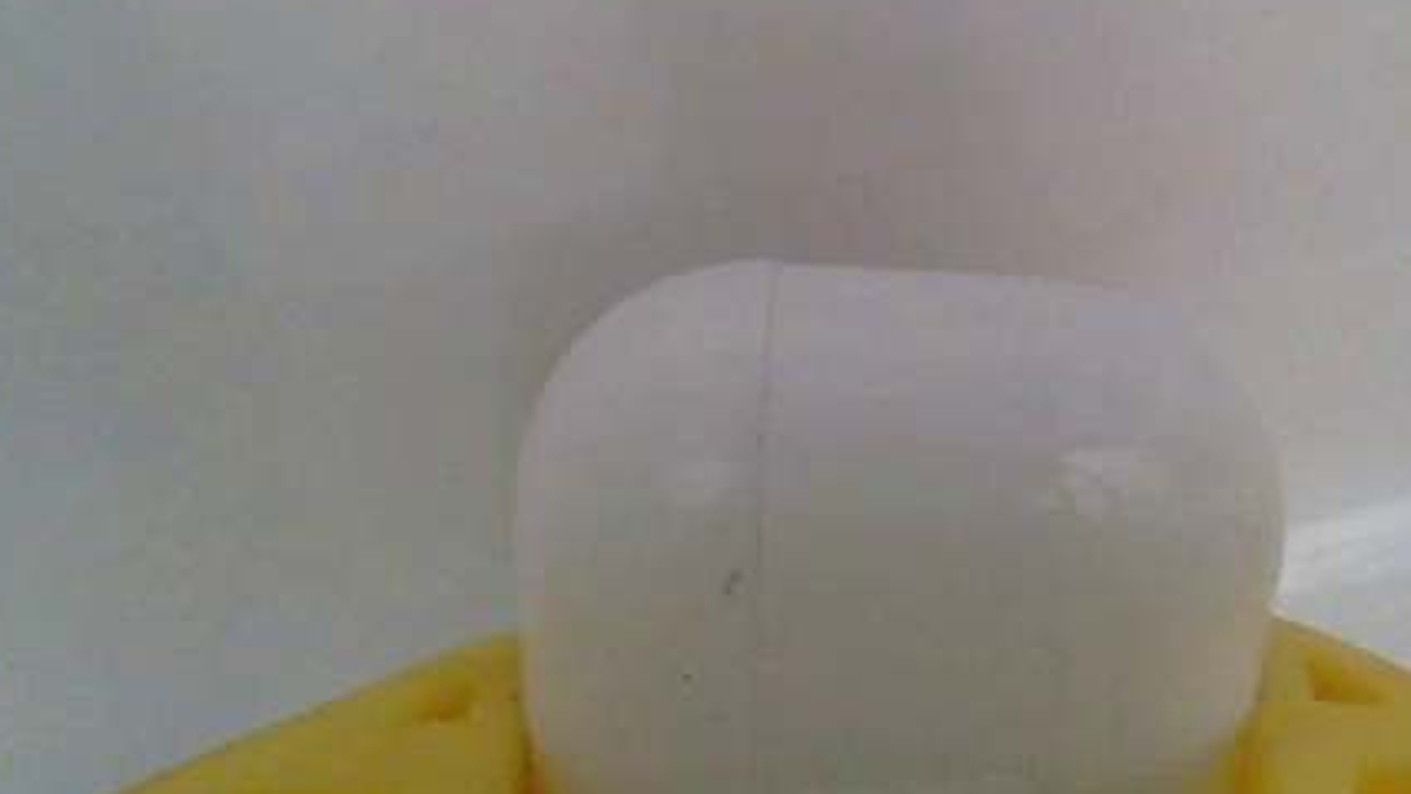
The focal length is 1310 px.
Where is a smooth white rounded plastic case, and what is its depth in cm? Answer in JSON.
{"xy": [898, 556], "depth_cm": 6.6}
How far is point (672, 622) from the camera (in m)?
0.066
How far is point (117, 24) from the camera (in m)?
0.115
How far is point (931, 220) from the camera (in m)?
0.122
